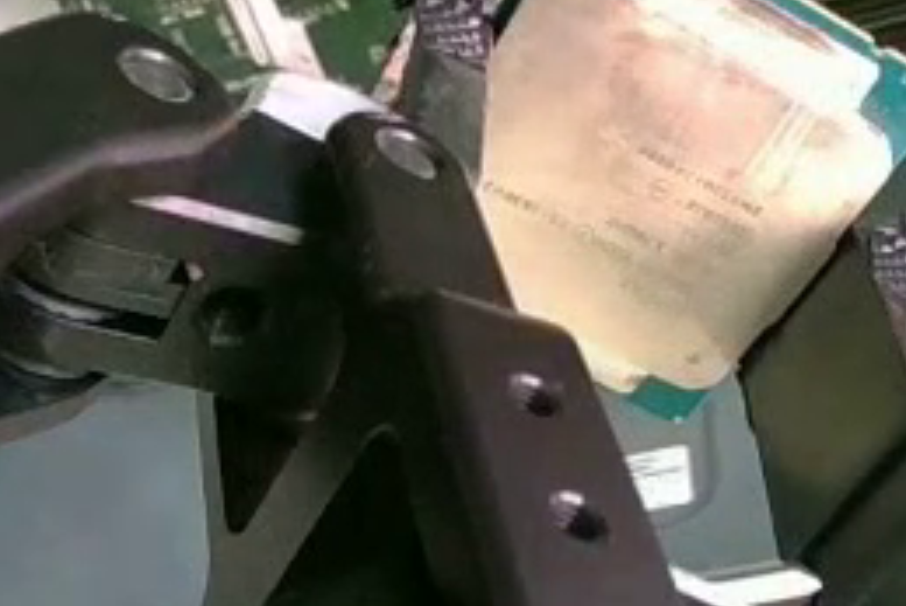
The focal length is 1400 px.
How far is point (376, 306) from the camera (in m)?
0.094
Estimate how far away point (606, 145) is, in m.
0.142
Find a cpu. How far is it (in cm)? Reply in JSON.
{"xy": [694, 141], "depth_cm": 14.0}
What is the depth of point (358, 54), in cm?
34.3
